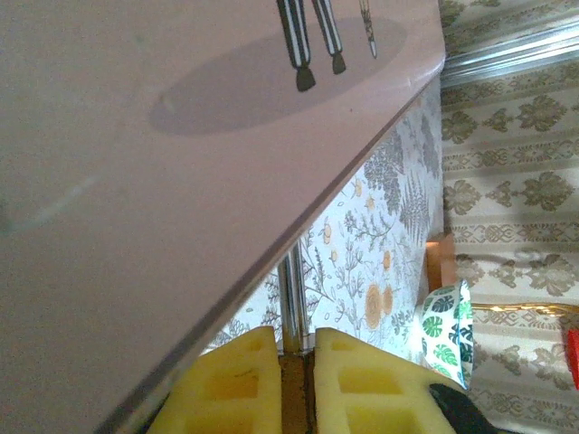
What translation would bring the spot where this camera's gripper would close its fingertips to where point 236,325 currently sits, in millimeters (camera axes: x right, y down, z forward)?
(-28, 15, 68)

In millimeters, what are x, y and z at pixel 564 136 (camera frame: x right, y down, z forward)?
(463, -138, 595)

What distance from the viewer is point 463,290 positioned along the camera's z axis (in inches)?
17.53

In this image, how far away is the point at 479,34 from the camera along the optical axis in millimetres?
621

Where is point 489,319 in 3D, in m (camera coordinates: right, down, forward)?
(0.341, 0.177, 0.605)

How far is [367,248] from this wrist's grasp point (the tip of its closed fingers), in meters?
0.223

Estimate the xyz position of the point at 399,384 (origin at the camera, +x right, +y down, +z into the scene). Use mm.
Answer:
(20, 31, 65)

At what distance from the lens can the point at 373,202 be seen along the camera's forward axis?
0.324 m

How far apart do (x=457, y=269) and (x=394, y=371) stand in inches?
25.59

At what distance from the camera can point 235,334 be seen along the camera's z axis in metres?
0.161

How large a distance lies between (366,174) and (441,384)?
0.864 feet

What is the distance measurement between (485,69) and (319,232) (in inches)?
24.94

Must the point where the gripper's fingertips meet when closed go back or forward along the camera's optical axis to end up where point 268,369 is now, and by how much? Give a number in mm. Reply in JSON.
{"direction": "back", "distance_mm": 24}

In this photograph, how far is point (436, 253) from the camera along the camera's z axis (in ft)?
1.617

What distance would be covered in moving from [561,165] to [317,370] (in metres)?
0.699

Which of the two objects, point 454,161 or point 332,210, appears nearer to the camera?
point 332,210

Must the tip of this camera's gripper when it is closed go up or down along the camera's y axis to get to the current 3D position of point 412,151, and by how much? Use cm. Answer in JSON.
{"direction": "up", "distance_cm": 12.1}

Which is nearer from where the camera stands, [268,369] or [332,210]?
[268,369]

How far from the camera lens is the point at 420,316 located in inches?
16.28

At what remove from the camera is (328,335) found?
0.084m

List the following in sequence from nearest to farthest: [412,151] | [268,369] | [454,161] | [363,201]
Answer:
[268,369] < [363,201] < [412,151] < [454,161]

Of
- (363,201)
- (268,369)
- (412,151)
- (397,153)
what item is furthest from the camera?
(412,151)

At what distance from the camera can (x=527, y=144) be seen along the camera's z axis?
0.623 meters

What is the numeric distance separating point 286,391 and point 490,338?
64.9cm

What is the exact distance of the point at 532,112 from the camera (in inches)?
24.71

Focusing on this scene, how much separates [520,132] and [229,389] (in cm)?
73.0

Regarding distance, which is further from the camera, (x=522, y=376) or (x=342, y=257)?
(x=522, y=376)
